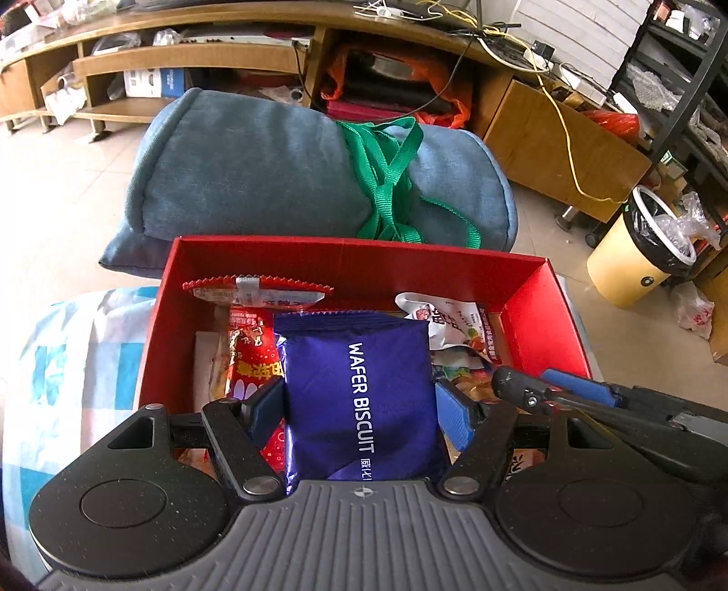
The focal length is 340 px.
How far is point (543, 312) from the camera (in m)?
0.248
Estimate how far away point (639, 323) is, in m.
0.781
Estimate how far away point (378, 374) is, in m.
0.143
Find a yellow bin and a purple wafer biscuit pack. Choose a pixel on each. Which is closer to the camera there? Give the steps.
Yellow bin: pixel (620, 272), depth ≈ 71.1 cm
Purple wafer biscuit pack: pixel (360, 401), depth ≈ 13.9 cm
Compare the depths: 13.9 < 71.1
Closer to the camera: purple wafer biscuit pack
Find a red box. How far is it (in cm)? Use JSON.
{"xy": [537, 337], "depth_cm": 25.5}
